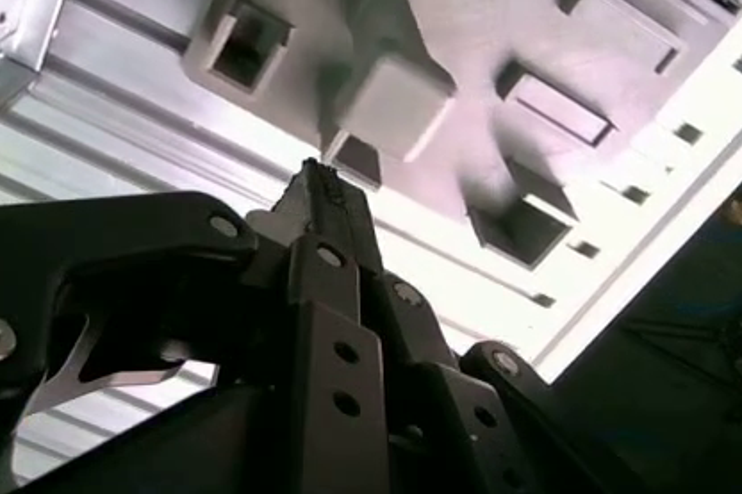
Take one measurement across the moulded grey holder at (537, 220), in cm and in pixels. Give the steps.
Real span ≈ 4.5 cm
Opposite edges: (496, 252), (551, 182)
Apparent span = √((551 - 496)² + (252 - 182)²) = 89 px
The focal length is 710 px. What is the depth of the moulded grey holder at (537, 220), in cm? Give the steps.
Depth = focal length · real span / apparent span = 710 · 4.5 / 89 = 35.9 cm
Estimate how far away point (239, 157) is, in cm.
38.1
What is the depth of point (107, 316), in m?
0.106
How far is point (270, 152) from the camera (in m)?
0.378
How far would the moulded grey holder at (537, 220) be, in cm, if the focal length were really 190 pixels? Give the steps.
Depth = focal length · real span / apparent span = 190 · 4.5 / 89 = 9.6 cm
